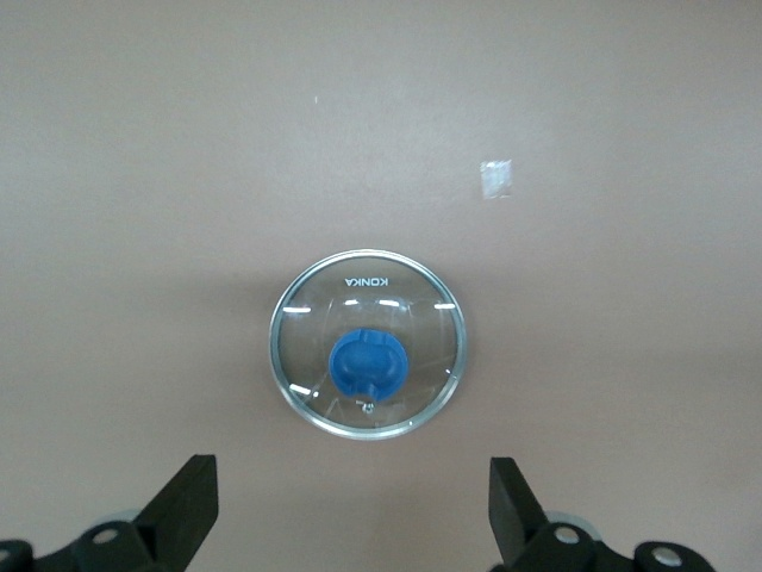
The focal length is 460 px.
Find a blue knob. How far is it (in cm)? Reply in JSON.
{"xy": [369, 366], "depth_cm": 36.7}
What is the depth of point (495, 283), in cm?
39.9
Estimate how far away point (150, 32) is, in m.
0.355
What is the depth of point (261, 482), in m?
0.433
